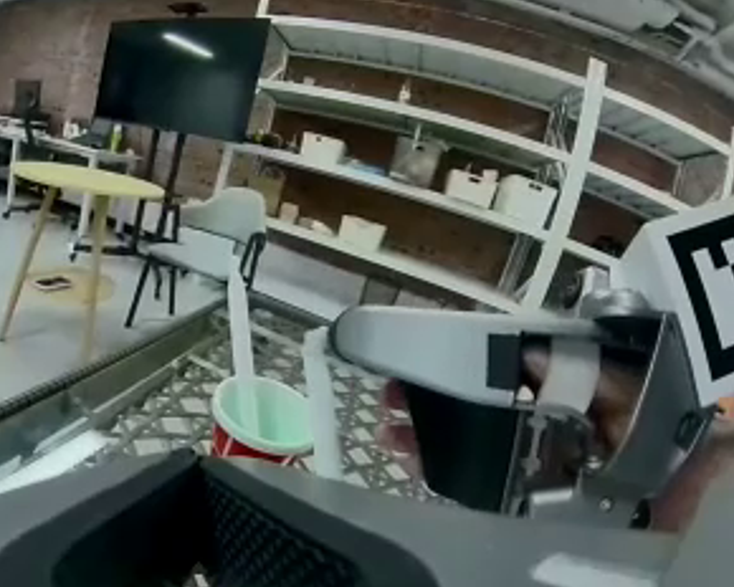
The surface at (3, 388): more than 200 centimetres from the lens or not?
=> No.
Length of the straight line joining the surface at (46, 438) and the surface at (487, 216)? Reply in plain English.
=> Just about 224.6 centimetres.
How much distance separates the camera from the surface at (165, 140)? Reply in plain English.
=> The depth is 287.7 centimetres.
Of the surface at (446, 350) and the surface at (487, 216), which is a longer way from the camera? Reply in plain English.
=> Looks like the surface at (487, 216).
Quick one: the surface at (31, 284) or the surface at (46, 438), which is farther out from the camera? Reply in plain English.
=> That would be the surface at (31, 284).
